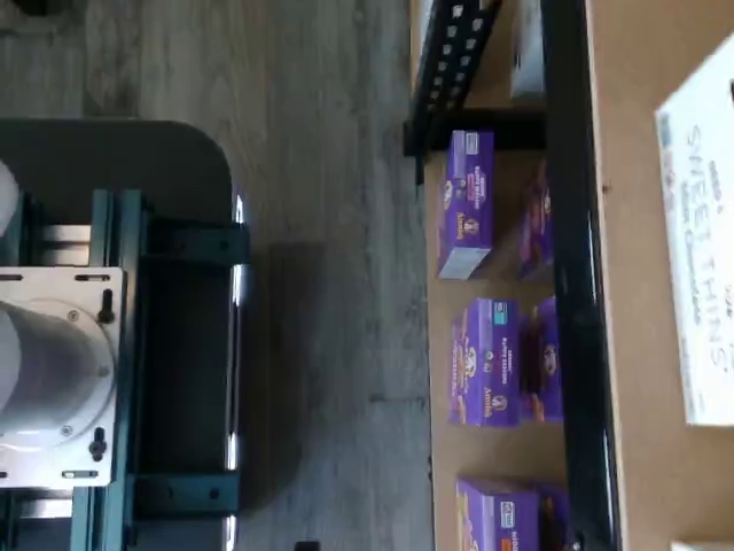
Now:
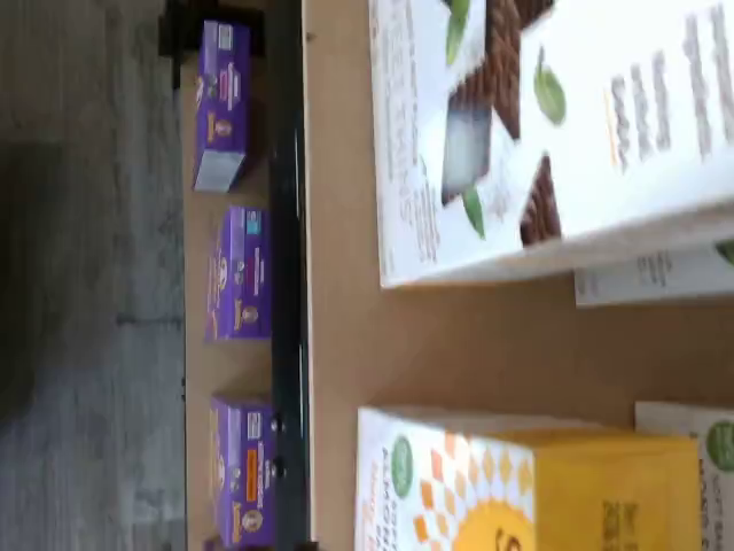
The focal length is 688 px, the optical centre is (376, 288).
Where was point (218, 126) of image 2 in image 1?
[466, 225]
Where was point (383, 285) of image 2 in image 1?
[690, 421]
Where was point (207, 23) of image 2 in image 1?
[455, 133]
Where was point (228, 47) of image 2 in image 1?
[475, 152]
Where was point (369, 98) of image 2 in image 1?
[665, 239]
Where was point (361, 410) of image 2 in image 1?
[674, 544]
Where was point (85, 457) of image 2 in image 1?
[343, 527]
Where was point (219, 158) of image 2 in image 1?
[466, 253]
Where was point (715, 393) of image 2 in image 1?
out of view
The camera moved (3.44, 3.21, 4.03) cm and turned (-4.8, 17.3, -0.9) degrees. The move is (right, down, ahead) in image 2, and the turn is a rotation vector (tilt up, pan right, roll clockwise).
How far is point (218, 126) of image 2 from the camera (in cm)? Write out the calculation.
In image 1: (466, 225)
Lens distortion: small
With the camera's turn undone = (466, 225) rotated by (4.8, -17.3, 0.9) degrees = (258, 165)
Shift in x = 258 - 218 = 40 px
Pixels from centre = 258 - 376 = -118 px
Depth = (focal length × move right - pixels from centre × move ahead) / shift = (688 × 3.44 - (-118) × 4.03) / 40 = (2366.72 - (-475.54)) / 40 = 2842.26 / 40 = 71.1 cm
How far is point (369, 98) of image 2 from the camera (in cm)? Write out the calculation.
In image 1: (665, 239)
Lens distortion: small
With the camera's turn undone = (665, 239) rotated by (4.8, -17.3, 0.9) degrees = (445, 189)
Shift in y = 189 - 98 = 91 px
Pixels from centre = 189 - 288 = -99 px
Depth = (focal length × move down - pixels from centre × move ahead) / shift = (688 × 3.21 - (-99) × 4.03) / 91 = (2208.48 - (-398.97)) / 91 = 2607.45 / 91 = 28.7 cm
